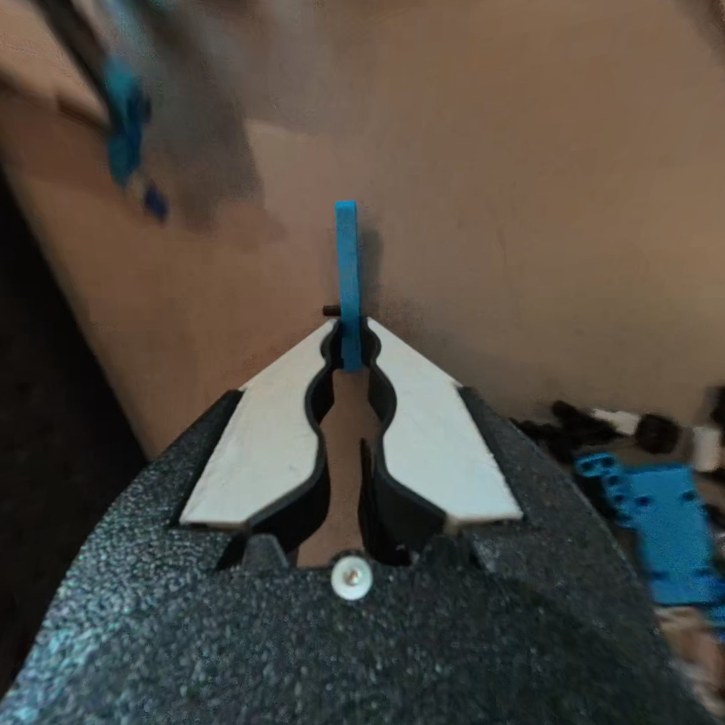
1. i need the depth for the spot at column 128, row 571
2.2 in
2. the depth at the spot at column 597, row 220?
5.5 in
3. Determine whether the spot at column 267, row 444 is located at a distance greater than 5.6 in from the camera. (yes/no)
no
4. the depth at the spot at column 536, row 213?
5.6 in
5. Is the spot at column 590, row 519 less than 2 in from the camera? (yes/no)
no
